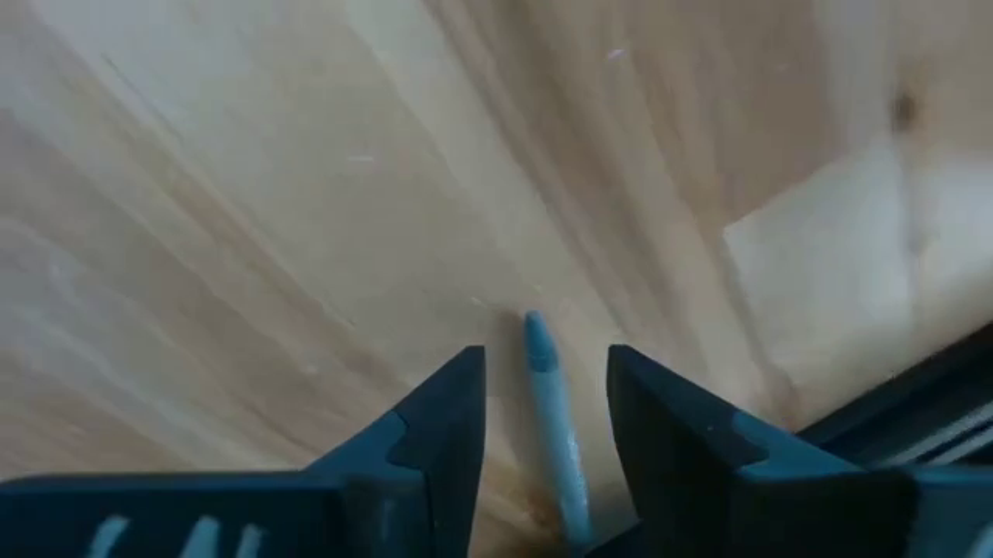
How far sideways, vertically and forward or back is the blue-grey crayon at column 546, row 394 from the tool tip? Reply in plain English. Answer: Estimate: 0 mm left, 18 mm down and 16 mm forward.
